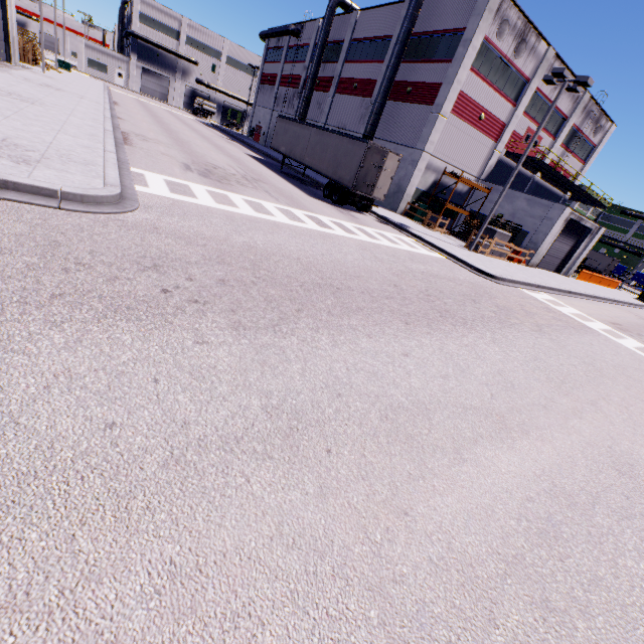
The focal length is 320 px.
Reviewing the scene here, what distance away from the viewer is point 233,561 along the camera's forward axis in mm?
2287

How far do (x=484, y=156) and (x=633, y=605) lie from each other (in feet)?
107

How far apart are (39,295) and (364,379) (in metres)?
4.37

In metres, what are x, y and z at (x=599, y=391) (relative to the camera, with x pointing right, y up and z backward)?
(6.66, -1.68, -7.73)

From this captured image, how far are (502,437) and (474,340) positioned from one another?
138 inches

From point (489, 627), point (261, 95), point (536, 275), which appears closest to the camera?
point (489, 627)

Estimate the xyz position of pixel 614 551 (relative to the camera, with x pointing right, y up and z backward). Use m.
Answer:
(3.24, -2.55, -3.57)

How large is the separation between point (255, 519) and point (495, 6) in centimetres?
3130

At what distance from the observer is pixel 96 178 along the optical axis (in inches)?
307

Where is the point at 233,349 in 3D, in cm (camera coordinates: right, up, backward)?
(-119, -37, -436)

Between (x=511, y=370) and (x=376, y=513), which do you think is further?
(x=511, y=370)

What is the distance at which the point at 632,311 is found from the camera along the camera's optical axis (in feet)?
87.1

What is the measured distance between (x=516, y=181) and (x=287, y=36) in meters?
36.1

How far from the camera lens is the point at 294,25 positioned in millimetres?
42281

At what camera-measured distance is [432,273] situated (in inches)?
506

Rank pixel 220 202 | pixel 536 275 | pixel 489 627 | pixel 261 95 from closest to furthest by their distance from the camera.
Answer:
pixel 489 627 < pixel 220 202 < pixel 536 275 < pixel 261 95

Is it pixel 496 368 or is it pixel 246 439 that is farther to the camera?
pixel 496 368

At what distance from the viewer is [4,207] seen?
558 centimetres

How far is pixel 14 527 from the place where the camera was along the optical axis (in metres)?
2.04

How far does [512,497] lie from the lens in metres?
3.76

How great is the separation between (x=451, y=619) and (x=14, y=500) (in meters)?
3.24

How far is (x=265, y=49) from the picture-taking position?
49.3m

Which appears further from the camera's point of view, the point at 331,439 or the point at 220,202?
the point at 220,202
